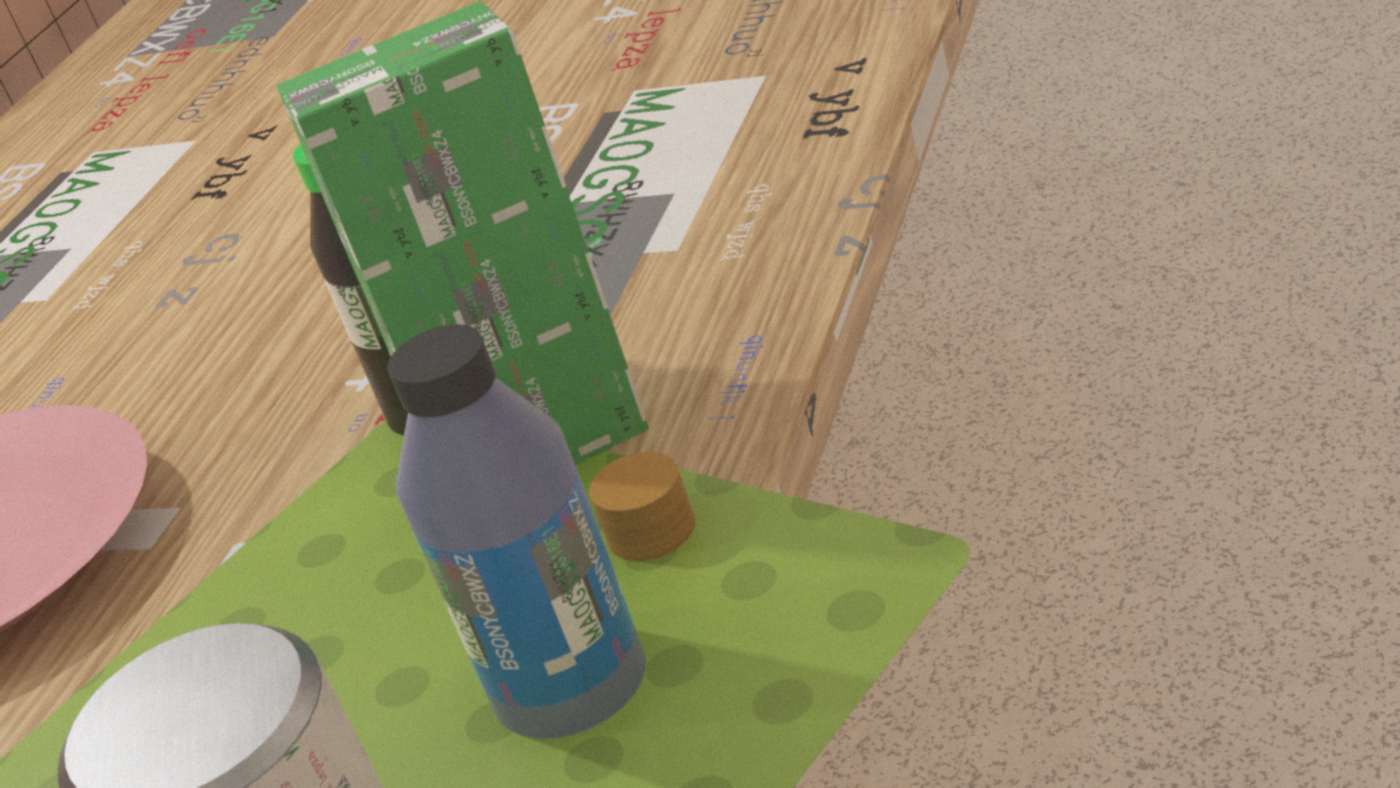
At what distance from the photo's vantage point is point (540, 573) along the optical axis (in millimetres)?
582

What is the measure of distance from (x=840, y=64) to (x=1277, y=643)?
26.54 inches

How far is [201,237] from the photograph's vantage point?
1.01 meters

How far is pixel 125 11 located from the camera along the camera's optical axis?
4.451ft

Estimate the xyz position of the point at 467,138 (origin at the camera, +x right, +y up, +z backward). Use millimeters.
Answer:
(-82, 90, -663)

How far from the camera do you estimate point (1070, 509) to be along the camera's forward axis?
5.259 feet

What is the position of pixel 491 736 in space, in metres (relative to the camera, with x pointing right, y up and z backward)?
(-0.070, -0.114, -0.627)

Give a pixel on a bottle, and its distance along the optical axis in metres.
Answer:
(511, 541), 0.573 metres

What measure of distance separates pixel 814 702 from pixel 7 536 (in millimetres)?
392

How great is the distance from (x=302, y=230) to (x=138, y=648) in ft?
1.05

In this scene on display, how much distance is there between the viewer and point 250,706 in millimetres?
495

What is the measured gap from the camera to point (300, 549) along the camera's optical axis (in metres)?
0.74

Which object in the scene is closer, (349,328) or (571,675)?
(571,675)

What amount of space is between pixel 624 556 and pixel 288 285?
1.076 feet

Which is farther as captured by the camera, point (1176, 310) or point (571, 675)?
point (1176, 310)

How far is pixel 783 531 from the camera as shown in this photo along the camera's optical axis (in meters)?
0.68

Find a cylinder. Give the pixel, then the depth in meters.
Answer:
(642,506), 0.668 meters

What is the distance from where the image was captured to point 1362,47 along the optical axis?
2115mm

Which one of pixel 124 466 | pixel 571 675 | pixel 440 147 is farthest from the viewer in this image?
pixel 124 466
